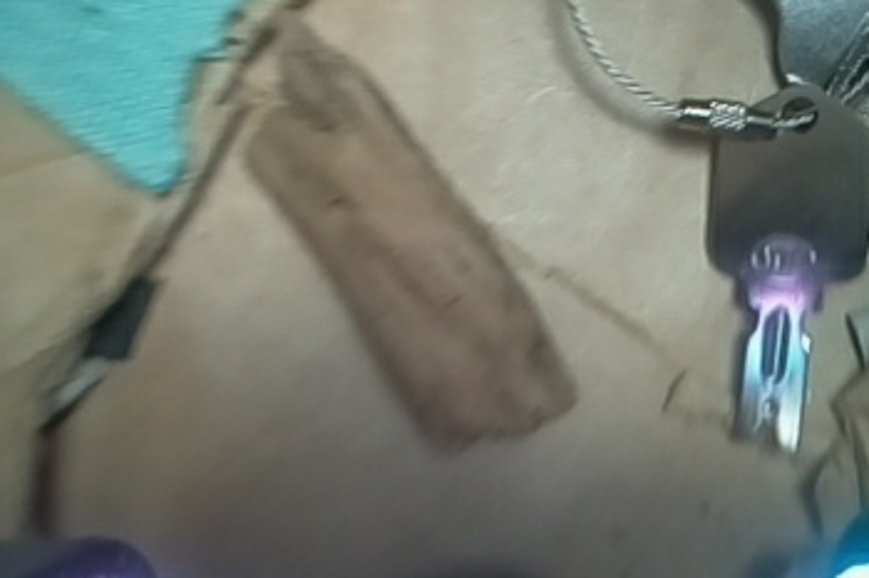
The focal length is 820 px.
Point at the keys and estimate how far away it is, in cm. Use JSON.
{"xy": [800, 117], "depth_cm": 11.8}
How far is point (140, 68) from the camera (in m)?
0.113
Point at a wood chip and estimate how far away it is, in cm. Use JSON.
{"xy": [408, 254], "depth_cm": 11.4}
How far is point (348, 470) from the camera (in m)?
0.120
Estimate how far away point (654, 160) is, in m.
0.120
